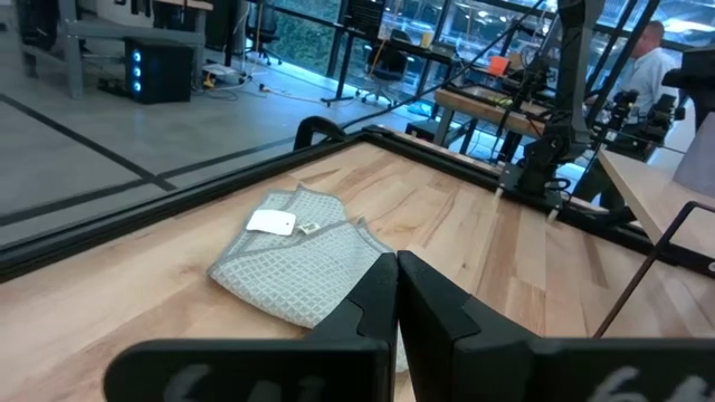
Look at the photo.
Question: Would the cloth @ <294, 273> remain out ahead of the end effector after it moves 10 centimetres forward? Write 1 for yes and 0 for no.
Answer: 1

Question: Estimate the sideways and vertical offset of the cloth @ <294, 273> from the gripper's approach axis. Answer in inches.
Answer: In the end effector's frame, pointing the fingers straight at the cloth @ <294, 273> calls for a shift of 2.8 inches left and 4.5 inches down.

